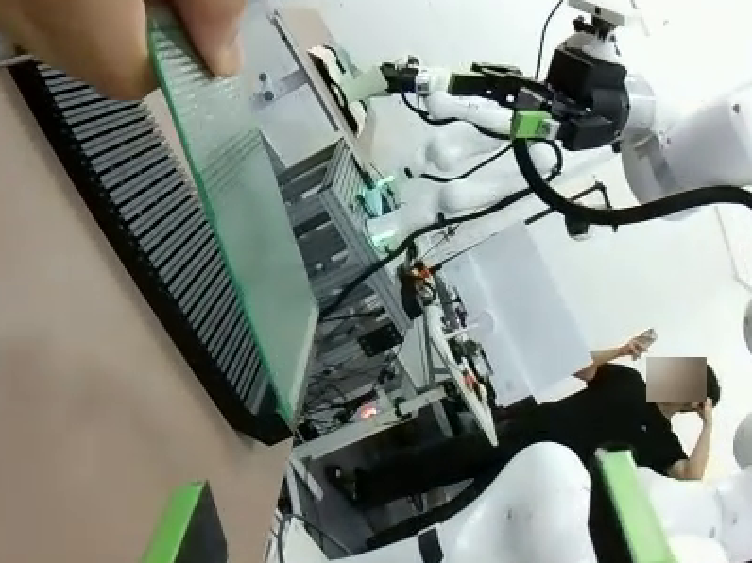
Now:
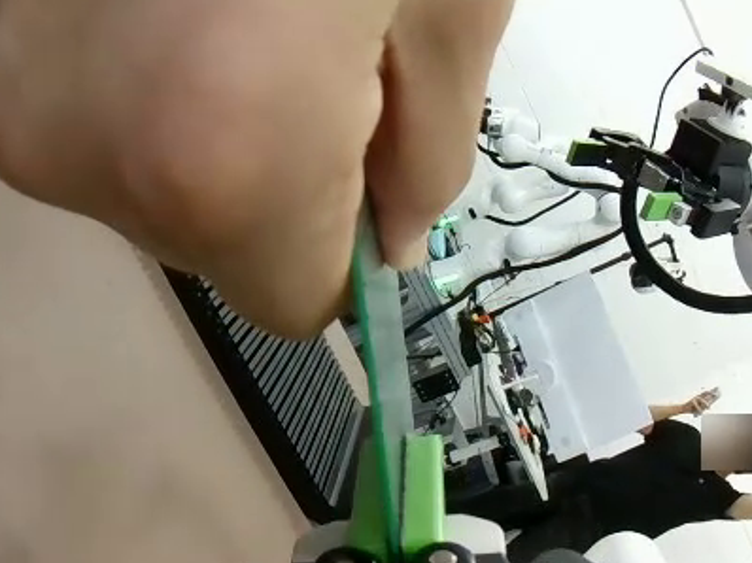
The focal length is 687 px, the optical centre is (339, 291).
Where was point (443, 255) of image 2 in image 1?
[379, 213]
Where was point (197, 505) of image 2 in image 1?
[125, 404]
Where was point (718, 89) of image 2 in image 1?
[589, 19]
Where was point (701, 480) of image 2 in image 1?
[644, 427]
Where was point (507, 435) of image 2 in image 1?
[453, 384]
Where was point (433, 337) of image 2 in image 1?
[376, 294]
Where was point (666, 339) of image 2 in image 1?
[610, 287]
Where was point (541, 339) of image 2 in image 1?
[480, 288]
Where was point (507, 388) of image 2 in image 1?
[449, 338]
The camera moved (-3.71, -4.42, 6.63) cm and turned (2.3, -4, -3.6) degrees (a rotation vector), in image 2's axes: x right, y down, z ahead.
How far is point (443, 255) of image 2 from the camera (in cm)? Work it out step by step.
In image 1: (379, 213)
Lens distortion: small
With the camera's turn undone = (379, 213) rotated by (-2.3, 4, 3.6) degrees = (431, 245)
Disparity in x = 431 − 443 = -12 px
Pixels from centre = 431 − 339 = 92 px
Depth = (focal length × move right − pixels from centre × move ahead) ÷ disparity = (687 × (-3.71) − 92 × 6.63) ÷ (-12) = (-2548.77 − 609.96) ÷ (-12) = -3158.73 ÷ (-12) = 263.2 cm
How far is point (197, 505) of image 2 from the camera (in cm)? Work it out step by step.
In image 1: (125, 404)
Lens distortion: too large to triangulate
Depth by eye ≈ 42.3 cm
